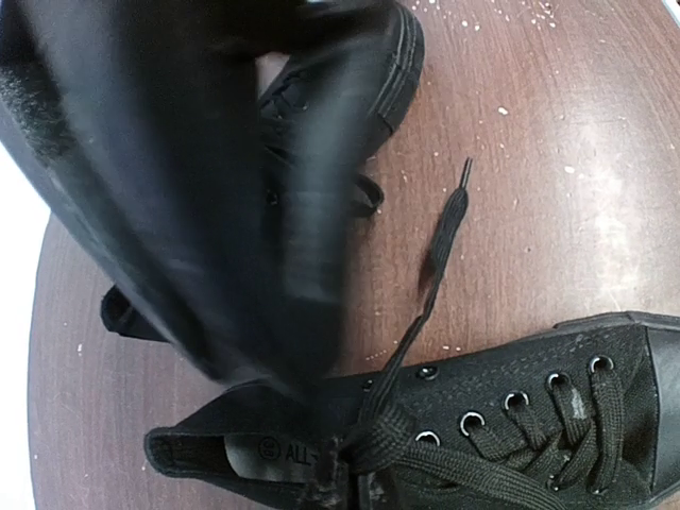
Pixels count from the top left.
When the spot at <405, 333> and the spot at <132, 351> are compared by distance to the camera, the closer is the spot at <405, 333>.
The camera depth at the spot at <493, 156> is 0.173 m.
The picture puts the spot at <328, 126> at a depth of 0.069 m.
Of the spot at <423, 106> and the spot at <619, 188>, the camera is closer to the spot at <619, 188>.
